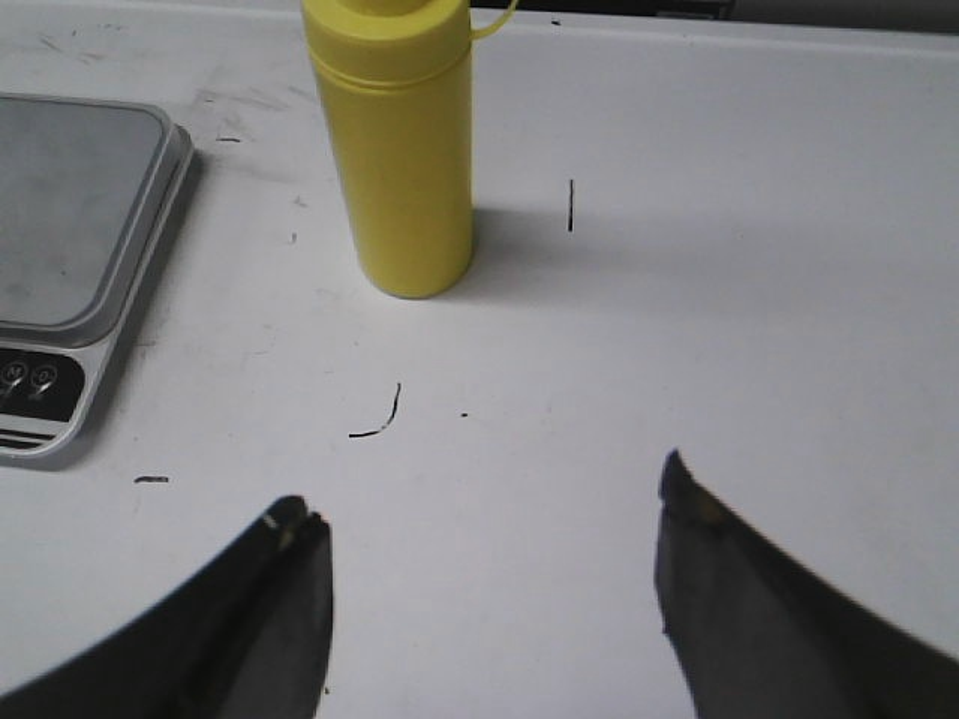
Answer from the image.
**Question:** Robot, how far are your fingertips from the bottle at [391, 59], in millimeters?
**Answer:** The bottle at [391, 59] is 194 millimeters away.

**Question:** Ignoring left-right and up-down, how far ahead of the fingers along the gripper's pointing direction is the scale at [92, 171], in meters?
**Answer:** Still 0.290 meters.

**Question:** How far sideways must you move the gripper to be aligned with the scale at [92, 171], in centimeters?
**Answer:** Roughly 20.2 centimeters left.

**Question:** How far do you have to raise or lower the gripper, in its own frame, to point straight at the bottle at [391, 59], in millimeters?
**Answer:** You'd move 73 millimeters up.

